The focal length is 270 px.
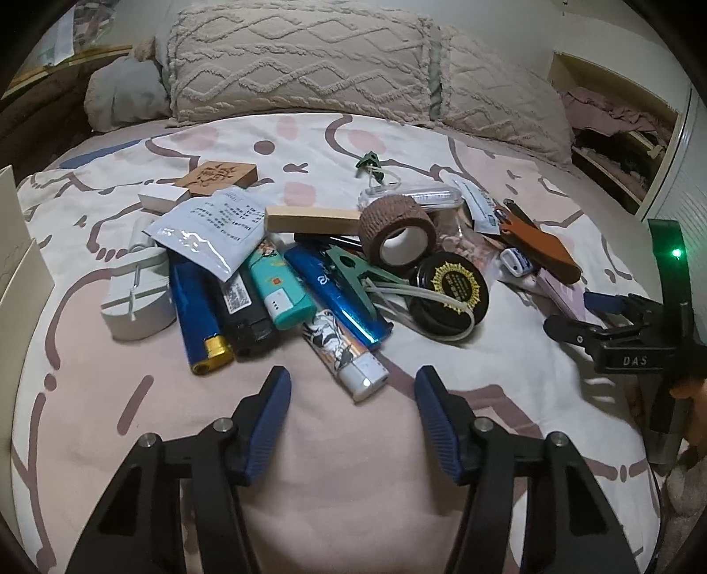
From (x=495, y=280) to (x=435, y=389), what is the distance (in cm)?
12.5

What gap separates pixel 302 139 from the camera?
11.12 inches

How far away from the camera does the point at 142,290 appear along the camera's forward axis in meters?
0.122

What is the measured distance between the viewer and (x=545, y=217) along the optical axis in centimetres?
31.0

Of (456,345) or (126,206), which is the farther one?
(126,206)

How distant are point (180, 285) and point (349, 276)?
10.3cm

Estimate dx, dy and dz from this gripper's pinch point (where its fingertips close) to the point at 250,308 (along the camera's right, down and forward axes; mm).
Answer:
(-51, -32, 2)

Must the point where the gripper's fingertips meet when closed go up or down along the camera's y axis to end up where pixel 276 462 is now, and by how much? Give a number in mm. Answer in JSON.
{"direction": "down", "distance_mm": 31}

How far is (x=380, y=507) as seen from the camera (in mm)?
87

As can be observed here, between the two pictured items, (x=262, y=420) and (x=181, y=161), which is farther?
(x=181, y=161)

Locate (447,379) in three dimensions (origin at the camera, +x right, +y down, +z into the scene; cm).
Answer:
(4.9, 3.8, 12.8)

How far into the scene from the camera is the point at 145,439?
0.060 m

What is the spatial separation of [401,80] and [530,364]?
2.333 ft

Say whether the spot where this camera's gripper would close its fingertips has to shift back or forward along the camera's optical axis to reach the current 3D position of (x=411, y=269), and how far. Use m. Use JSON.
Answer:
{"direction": "forward", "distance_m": 0.023}

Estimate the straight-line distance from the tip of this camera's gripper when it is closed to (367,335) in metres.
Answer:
0.021

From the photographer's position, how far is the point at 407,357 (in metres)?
0.135

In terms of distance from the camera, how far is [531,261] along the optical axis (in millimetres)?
185

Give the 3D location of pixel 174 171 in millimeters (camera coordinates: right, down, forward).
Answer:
(-203, -153, 238)

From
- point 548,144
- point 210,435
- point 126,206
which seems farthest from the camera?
point 548,144

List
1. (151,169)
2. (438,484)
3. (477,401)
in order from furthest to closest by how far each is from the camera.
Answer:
(151,169), (477,401), (438,484)

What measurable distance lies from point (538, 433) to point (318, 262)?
0.540 feet

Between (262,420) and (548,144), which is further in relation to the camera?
(548,144)

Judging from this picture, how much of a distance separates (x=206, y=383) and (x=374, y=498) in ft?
0.306

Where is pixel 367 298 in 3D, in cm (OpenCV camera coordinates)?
(0.8, -0.2, 13.4)

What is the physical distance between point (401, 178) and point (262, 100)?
1.464 feet

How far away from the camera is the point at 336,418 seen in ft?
0.363

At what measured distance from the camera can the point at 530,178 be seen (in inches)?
14.78
